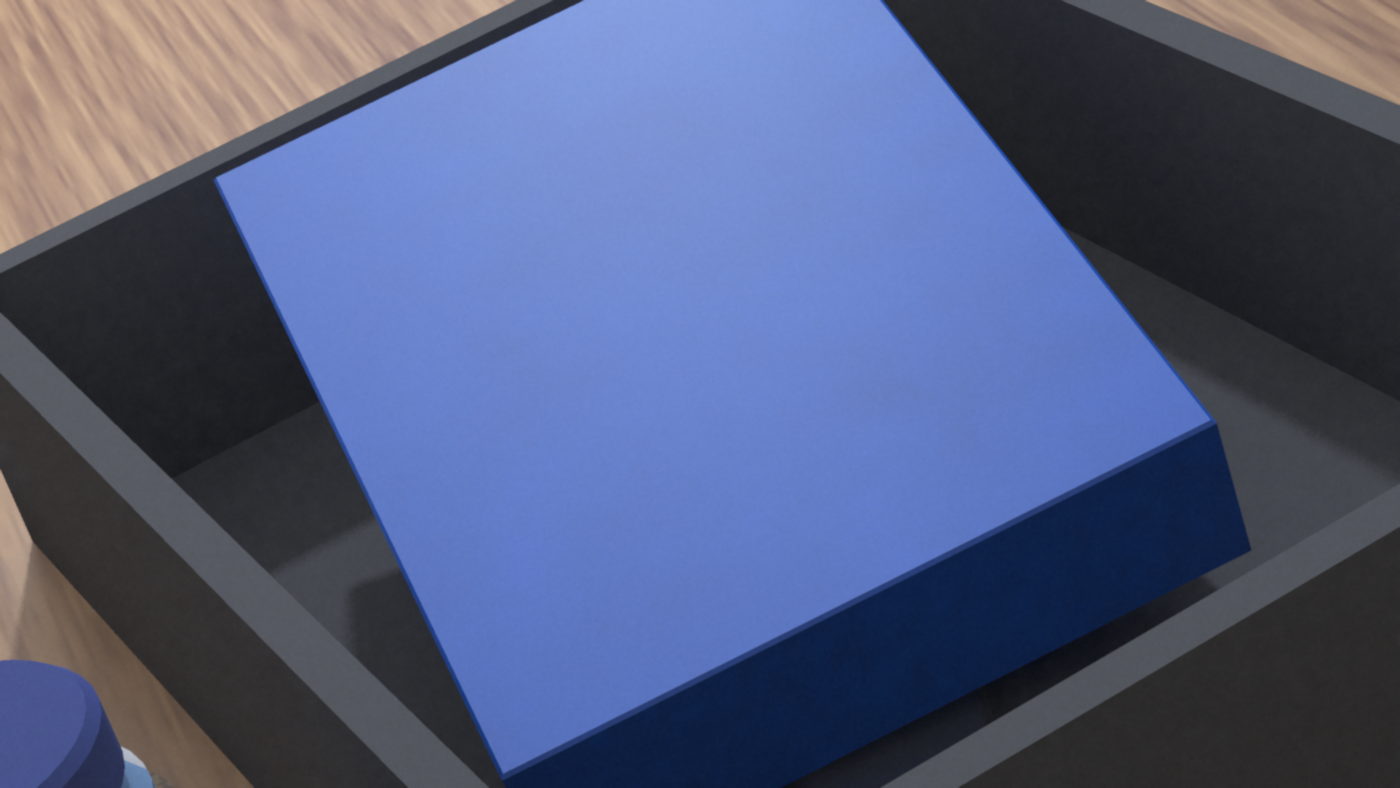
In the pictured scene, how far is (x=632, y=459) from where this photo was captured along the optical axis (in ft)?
2.510

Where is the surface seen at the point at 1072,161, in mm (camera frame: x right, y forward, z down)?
(91, 906, -57)

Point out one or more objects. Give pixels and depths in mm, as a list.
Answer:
- box (724, 388): 772 mm

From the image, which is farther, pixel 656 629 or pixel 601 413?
pixel 601 413

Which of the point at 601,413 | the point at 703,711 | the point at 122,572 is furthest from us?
the point at 122,572

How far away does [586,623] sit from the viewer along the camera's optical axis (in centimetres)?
73.5

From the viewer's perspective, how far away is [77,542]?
2.889 ft

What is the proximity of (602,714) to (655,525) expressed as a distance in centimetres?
4.9

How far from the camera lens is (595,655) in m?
0.728

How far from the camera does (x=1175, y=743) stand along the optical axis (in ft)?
2.098

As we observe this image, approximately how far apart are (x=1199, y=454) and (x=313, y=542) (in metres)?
0.259

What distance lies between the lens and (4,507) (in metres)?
0.969

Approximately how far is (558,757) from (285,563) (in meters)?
0.198

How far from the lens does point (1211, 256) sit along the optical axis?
0.864m

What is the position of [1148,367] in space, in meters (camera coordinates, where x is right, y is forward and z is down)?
(0.089, 0.741, -0.005)

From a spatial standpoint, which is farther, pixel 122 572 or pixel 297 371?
pixel 297 371

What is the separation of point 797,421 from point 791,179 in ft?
0.250

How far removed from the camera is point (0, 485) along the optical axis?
981mm
